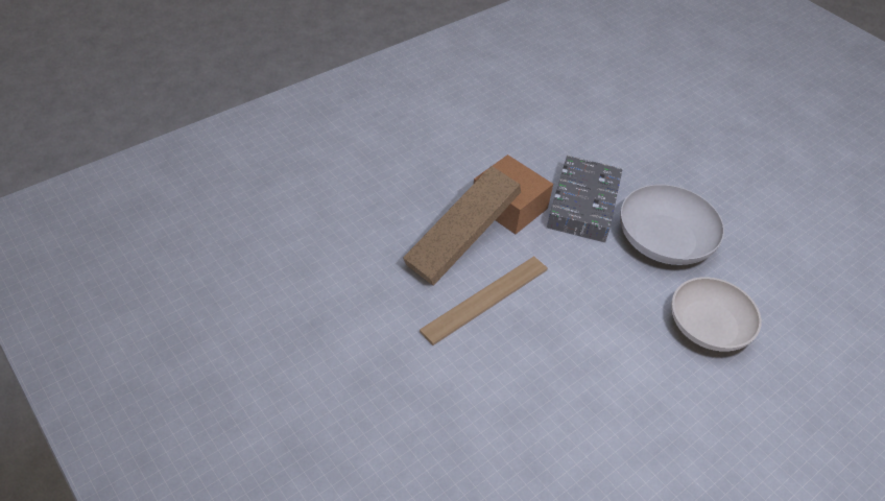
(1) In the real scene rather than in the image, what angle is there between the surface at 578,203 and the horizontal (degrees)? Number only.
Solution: 0
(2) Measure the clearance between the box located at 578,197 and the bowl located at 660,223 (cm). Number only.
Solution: 1.0
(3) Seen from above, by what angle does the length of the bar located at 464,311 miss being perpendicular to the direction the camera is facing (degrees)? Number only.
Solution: 40
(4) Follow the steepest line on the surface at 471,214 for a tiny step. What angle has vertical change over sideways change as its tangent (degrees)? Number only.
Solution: 19
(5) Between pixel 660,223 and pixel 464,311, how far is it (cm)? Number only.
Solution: 36.5
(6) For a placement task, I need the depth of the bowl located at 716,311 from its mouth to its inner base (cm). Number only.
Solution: 2.7
